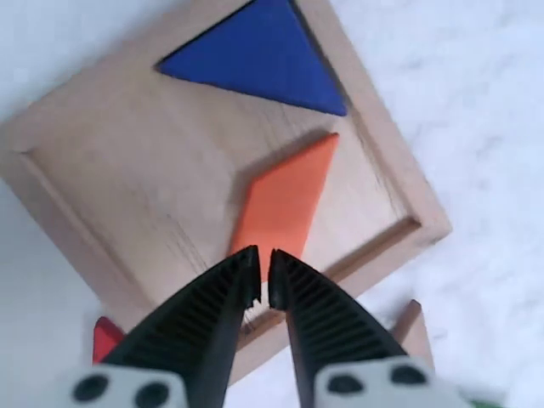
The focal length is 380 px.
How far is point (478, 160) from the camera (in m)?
0.154
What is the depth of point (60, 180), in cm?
13.3
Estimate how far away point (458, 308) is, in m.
0.163
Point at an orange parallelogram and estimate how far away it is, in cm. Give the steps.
Location: (286, 200)
Opposite edges: (247, 191), (315, 213)
Apparent size = √((315 − 247)² + (213 − 191)²) = 71 px
Actual size ≈ 2.7 cm
Distance = focal length × actual size ÷ apparent size = 380 × 2.7 ÷ 71 = 14.5 cm
